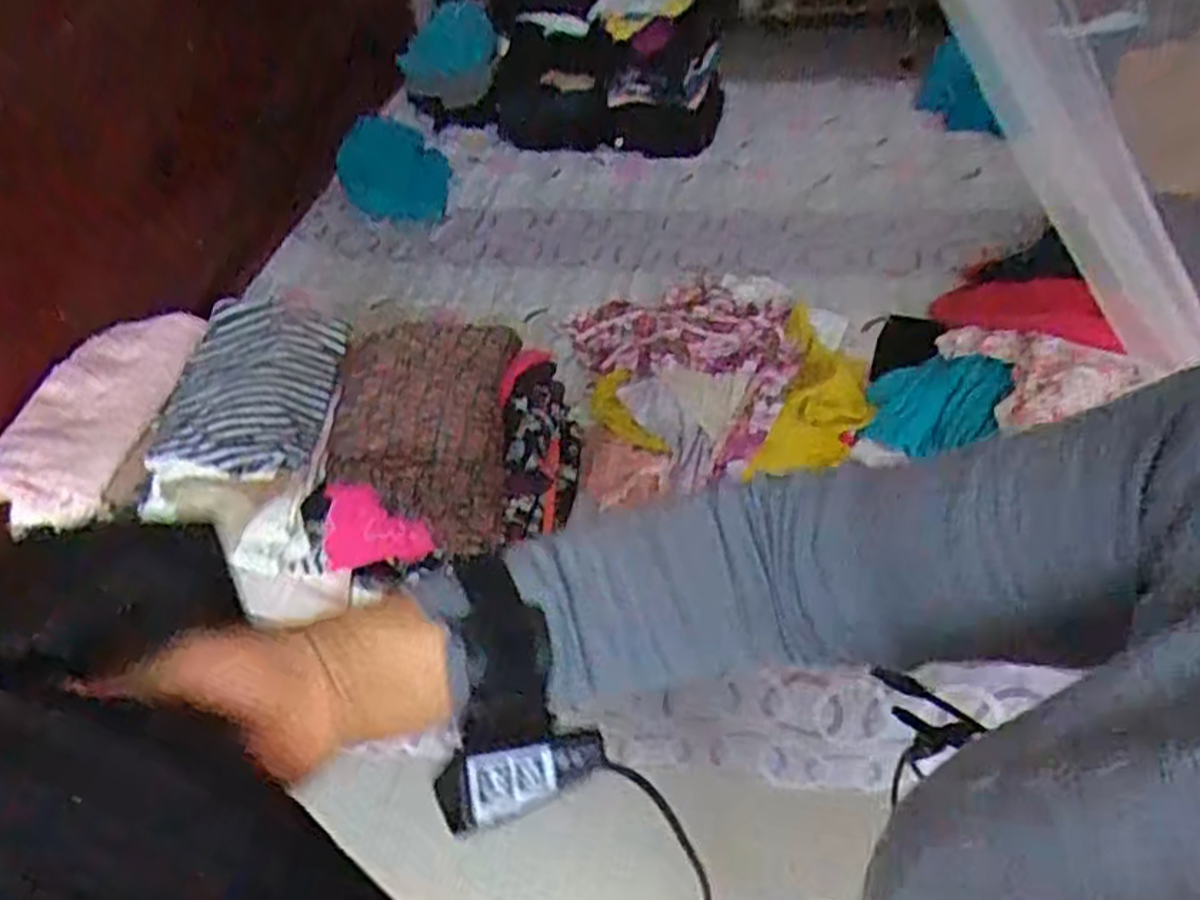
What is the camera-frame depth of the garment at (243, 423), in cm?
111.9
